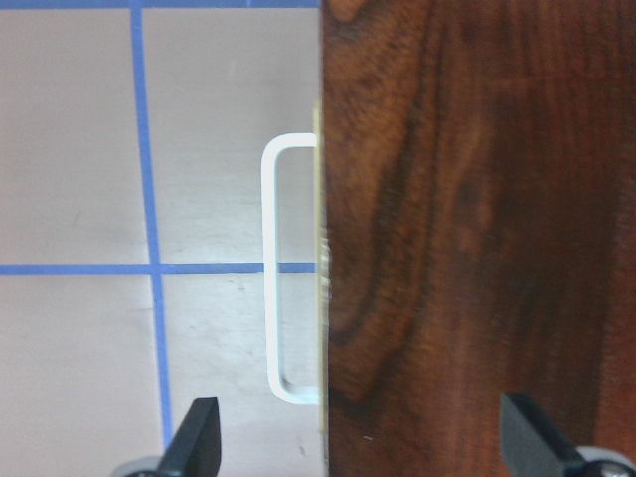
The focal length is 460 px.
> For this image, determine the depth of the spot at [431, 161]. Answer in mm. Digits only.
224
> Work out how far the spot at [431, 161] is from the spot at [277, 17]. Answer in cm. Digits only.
26.2
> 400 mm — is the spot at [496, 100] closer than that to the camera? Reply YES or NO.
YES
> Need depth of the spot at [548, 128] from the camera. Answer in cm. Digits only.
22.2
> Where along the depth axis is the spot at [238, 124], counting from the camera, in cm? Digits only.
42.5
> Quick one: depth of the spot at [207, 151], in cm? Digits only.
42.8
